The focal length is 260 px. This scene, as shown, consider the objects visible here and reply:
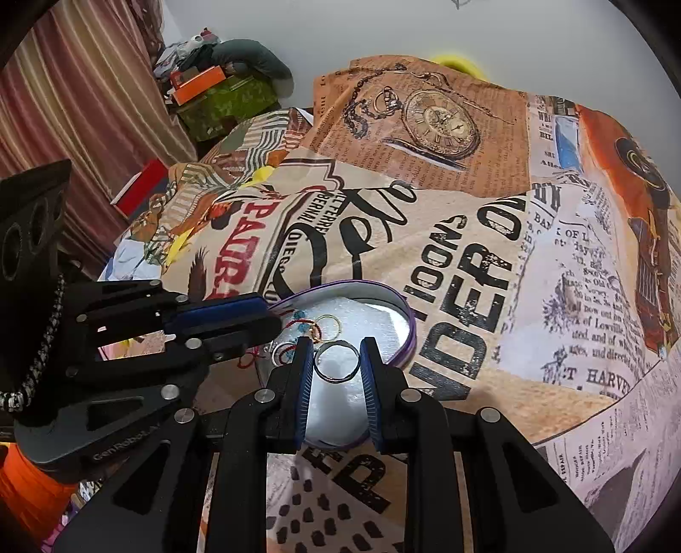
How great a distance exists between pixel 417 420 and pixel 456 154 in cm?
37.7

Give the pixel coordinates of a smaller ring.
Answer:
(328, 327)

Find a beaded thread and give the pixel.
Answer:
(297, 319)

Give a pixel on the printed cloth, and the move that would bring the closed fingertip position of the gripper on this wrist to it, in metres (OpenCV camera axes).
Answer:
(489, 264), offset (0.113, -0.049, 0.037)

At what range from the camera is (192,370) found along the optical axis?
92 millimetres

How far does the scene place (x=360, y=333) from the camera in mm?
155

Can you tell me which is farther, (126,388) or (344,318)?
(344,318)

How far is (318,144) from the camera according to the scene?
364mm

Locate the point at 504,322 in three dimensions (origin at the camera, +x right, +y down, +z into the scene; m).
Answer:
(0.113, 0.027, 0.145)

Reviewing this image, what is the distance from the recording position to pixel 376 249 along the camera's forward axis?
191 mm

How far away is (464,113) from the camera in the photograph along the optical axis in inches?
13.07

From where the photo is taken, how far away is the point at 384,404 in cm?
7.7

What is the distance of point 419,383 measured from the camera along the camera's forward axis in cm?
14.9

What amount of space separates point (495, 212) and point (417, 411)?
184 millimetres

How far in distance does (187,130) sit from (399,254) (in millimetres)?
1729

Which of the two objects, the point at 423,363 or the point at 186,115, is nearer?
the point at 423,363

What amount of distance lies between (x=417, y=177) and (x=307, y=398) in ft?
1.045

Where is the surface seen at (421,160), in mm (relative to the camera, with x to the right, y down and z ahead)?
(125, -169, 325)

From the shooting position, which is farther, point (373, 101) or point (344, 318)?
point (373, 101)

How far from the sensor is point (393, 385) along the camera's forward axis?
3.38 inches
